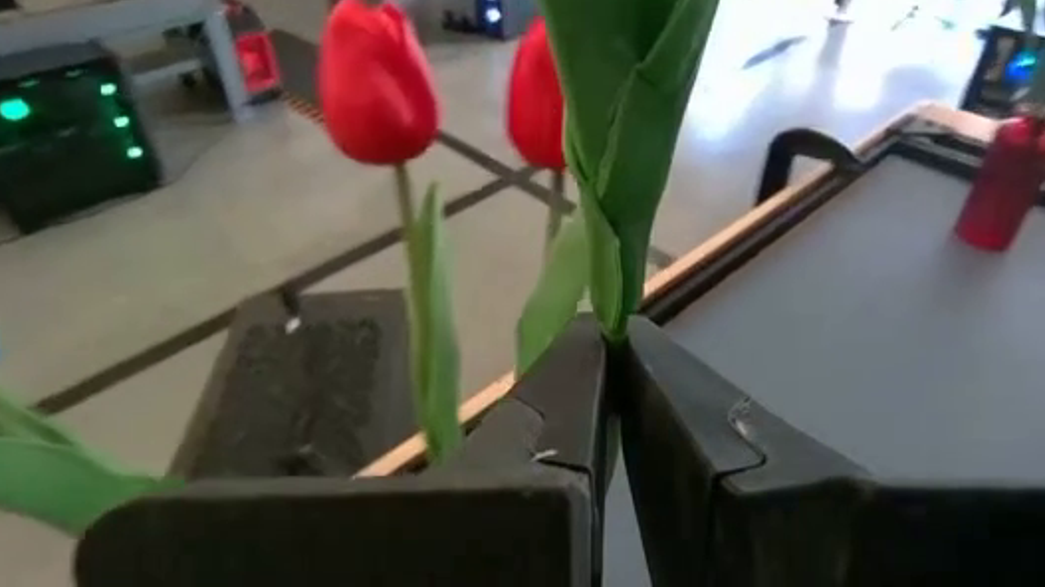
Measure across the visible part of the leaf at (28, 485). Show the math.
True size ≈ 1.3 cm
Opposite edges: (20, 512), (43, 443)
Apparent size = √((43 − 20)² + (512 − 443)²) = 73 px
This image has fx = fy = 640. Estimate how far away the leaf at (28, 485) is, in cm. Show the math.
Depth = focal length × true size ÷ apparent size = 640 × 1.3 ÷ 73 = 11.4 cm
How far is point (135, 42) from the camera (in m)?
2.61
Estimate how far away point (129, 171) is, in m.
2.24
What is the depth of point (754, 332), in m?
0.53
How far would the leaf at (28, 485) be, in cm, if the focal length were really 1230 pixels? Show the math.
Depth = focal length × true size ÷ apparent size = 1230 × 1.3 ÷ 73 = 21.9 cm
